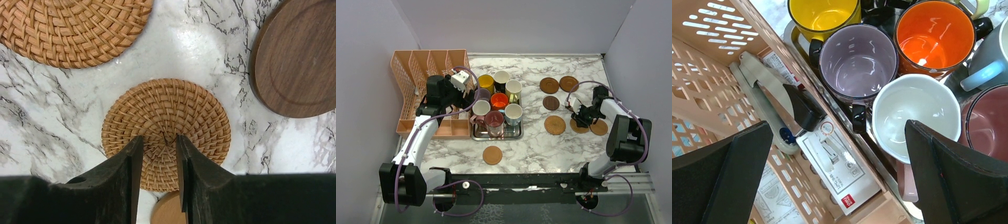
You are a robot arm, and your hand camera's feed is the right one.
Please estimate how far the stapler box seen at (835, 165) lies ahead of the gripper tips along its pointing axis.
34 mm
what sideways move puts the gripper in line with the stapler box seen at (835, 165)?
8 mm to the left
